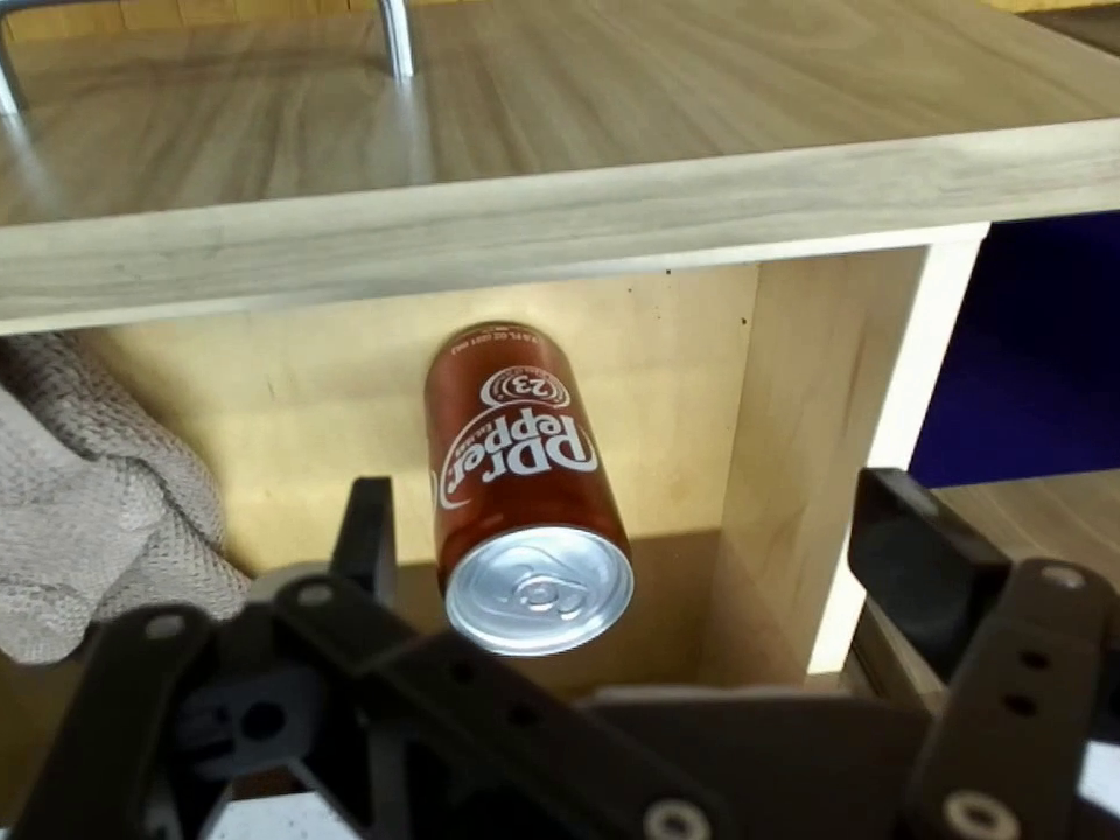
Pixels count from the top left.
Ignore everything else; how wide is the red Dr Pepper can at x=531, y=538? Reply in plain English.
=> Width-wise, the red Dr Pepper can at x=531, y=538 comes in at 5.1 centimeters.
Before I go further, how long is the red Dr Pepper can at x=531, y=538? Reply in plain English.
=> The overall length of the red Dr Pepper can at x=531, y=538 works out to 11.4 centimeters.
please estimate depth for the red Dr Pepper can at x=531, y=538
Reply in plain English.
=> Relative to the camera, the red Dr Pepper can at x=531, y=538 sits at a depth of 23.5 centimeters.
